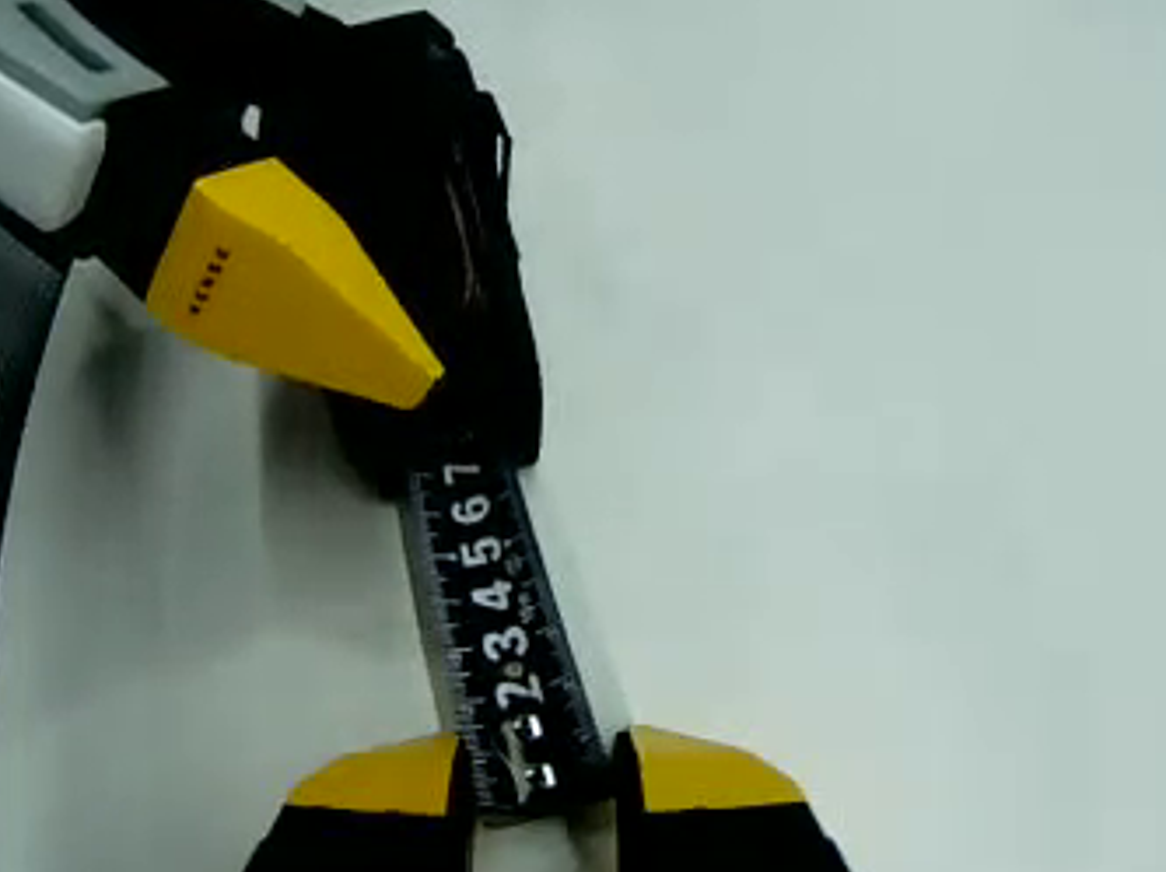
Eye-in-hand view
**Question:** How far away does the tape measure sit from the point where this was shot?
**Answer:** Roughly 12.1 centimetres.

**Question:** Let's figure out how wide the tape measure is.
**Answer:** Roughly 2.4 centimetres.

